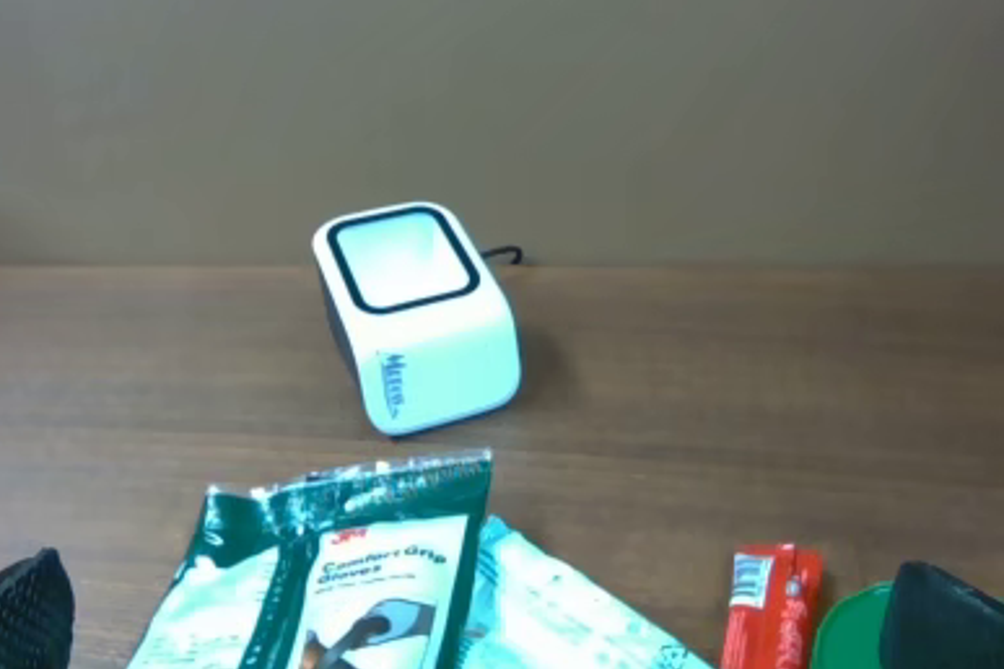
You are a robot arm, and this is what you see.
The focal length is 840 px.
Q1. Hey, how wide's the white square scanner at (x=413, y=294) in cm? A rough figure will do. Don't use digits.
A1. Nine centimetres.

Q2. Out of the white square scanner at (x=413, y=294) and the packet at (x=291, y=667), which is closer in?
A2. The packet.

